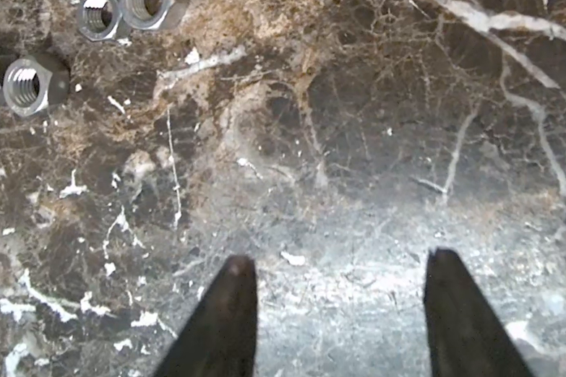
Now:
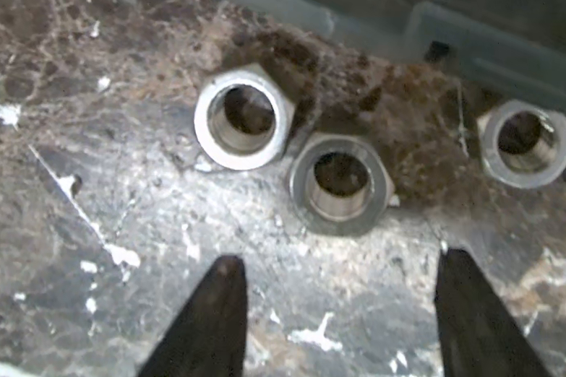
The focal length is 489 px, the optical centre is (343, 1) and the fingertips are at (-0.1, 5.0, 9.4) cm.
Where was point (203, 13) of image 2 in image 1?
out of view
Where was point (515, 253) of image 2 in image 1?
[144, 82]
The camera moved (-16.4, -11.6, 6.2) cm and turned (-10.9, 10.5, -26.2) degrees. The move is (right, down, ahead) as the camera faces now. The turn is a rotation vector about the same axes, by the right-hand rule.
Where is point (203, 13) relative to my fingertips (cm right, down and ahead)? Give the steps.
Match in image 1: out of view, so can't triangulate
Estimated depth ≈ 12.8 cm
Right of the camera = (x − centre x) × depth ÷ focal length = (203 − 343) × 12.8 ÷ 489 = -3.7 cm
Down from the camera = (y − centre y) × depth ÷ focal length = (13 − 1) × 12.8 ÷ 489 = 0.3 cm
From the fingertips = (right, down, depth) − fingertips = (-3.7, 0.3, 12.8) − (-0.1, 5.0, 9.4) = (-3.6, -4.7, 3.4) cm
Would the fingertips close on that exact spot? no
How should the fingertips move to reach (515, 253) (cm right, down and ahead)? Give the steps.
Match in image 1: (144, 82)
Lens distortion: small
Without the rotation = (144, 82) rotated by (10.9, -10.5, 26.2) degrees = (36, -133)
Shift in x = 36 − 515 = -479 px
Pixels from centre = 36 − 343 = -307 px
Depth = (focal length × move right − pixels from centre × move ahead) ÷ shift = (489 × (-16.4) − (-307) × 6.2) ÷ (-479) = (-8019.6 − (-1903.4)) ÷ (-479) = -6116.2 ÷ (-479) = 12.8 cm
Right of the camera ≈ 4.5 cm
Down from the camera ≈ 6.2 cm
From the fingertips = (right, down, depth) − fingertips = (4.5, 6.2, 12.8) − (-0.1, 5.0, 9.4) = (4.6, 1.2, 3.4) cm
Would the fingertips close on that exact spot? no
